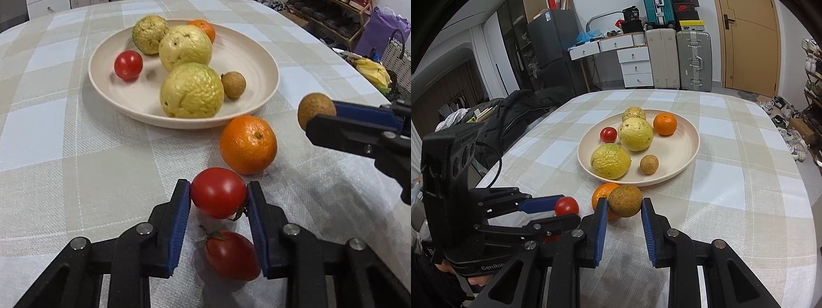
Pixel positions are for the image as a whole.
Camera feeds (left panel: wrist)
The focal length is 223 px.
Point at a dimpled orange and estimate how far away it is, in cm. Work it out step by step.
Pixel: (247, 145)
Opposite edges: (228, 124), (269, 165)
Size in the image = sqrt((269 - 228)**2 + (165 - 124)**2) = 58 px
Physical size ~ 4.1 cm
Depth = focal length * physical size / size in the image = 223 * 4.1 / 58 = 15.8 cm
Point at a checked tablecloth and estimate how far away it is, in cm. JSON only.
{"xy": [43, 155], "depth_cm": 16.4}
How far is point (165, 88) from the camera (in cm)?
18.7
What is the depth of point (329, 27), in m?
1.53
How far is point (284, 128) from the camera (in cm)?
24.1
